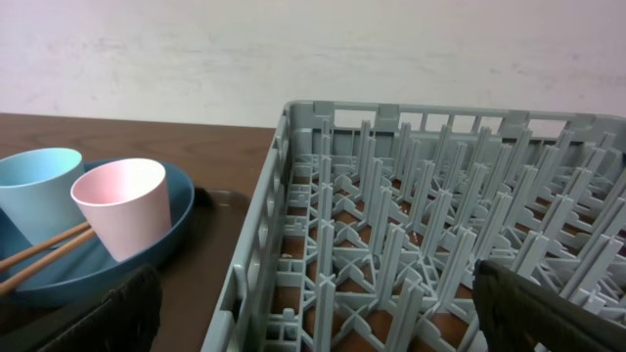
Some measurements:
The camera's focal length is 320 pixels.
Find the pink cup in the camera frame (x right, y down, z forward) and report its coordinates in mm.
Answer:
(-141, 21, 261)
